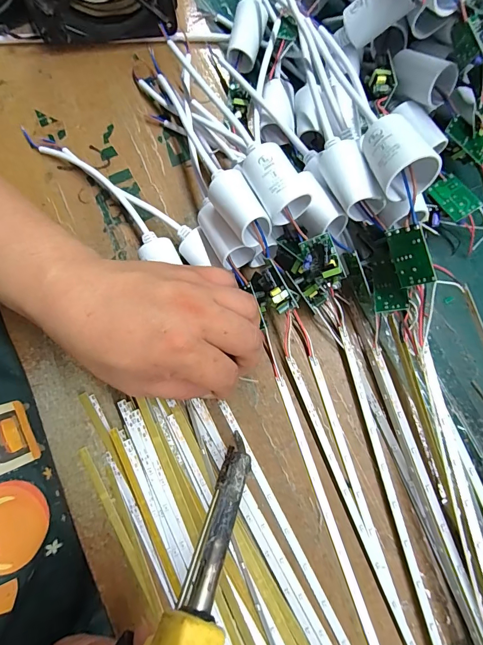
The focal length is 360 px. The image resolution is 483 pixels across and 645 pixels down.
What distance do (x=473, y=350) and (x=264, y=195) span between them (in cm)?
20.0

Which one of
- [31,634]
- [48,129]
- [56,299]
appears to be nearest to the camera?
[56,299]

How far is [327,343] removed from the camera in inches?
10.85

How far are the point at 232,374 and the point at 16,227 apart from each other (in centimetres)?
15.5

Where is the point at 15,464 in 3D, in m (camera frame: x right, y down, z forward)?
(-0.148, 0.093, 0.235)

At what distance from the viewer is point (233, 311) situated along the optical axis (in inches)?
8.73

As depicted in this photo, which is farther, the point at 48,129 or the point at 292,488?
the point at 48,129

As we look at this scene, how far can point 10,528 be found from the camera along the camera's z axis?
222 mm

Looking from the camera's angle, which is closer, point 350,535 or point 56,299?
point 56,299

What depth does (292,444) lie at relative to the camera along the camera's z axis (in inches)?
10.35

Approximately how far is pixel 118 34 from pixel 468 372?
1.361ft

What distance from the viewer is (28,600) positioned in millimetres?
227

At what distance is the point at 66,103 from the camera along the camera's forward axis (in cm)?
32.1

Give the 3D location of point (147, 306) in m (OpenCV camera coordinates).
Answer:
(-0.052, -0.009, 0.198)

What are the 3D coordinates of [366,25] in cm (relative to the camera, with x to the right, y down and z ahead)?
(8.9, -21.2, 25.7)

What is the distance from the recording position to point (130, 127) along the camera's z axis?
0.315 m

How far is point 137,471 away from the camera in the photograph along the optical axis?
9.70 inches

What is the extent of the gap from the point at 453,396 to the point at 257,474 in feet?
0.517

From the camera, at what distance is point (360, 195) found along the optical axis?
207mm

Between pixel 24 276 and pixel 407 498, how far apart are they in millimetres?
287

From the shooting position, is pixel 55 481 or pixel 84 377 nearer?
pixel 55 481

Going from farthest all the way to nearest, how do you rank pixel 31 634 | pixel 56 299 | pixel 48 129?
pixel 48 129
pixel 31 634
pixel 56 299

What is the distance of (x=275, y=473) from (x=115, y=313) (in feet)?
0.528
